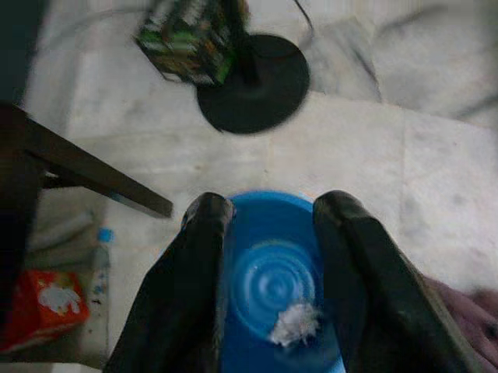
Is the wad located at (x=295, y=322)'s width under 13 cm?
yes
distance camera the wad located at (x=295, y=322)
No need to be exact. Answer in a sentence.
Along the camera's viewing axis, the wad located at (x=295, y=322) is 55 cm out.
